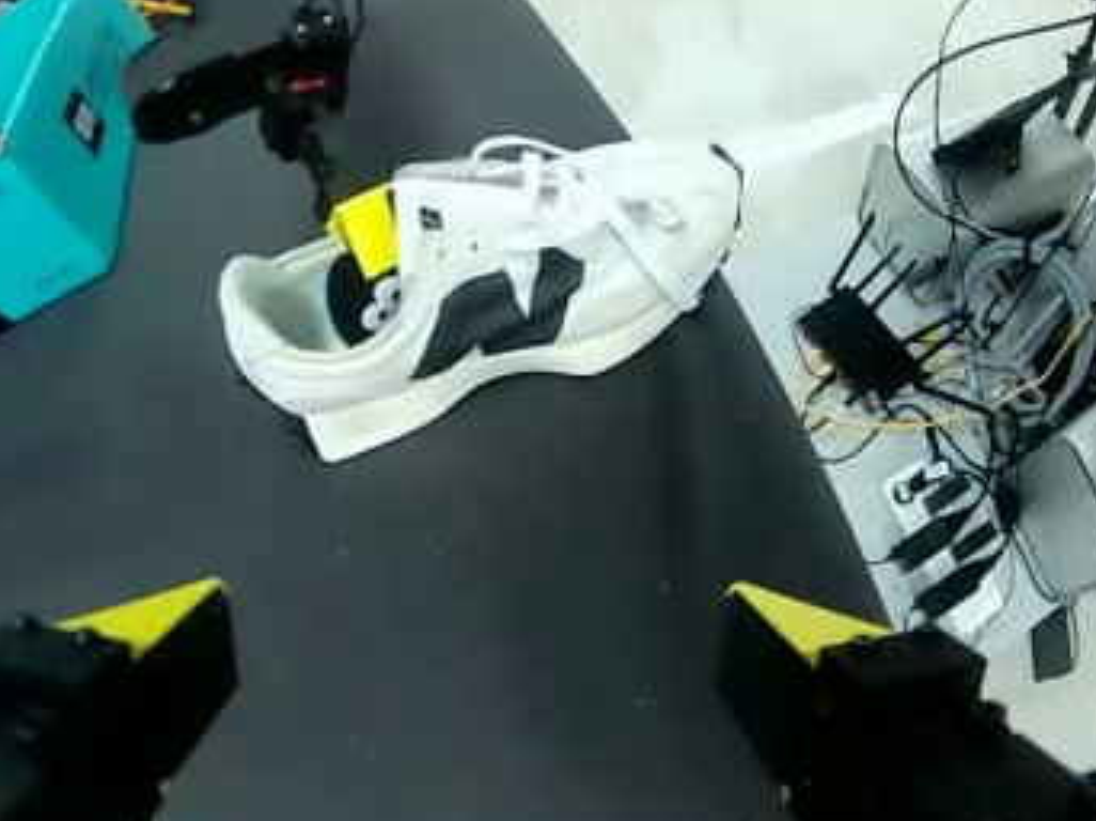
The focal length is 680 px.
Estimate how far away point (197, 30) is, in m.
0.266
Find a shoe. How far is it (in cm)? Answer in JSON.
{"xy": [556, 261], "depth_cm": 32.8}
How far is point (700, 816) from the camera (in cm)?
24.1
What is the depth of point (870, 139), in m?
1.302
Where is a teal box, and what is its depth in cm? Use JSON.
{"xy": [14, 142], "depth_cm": 40.0}
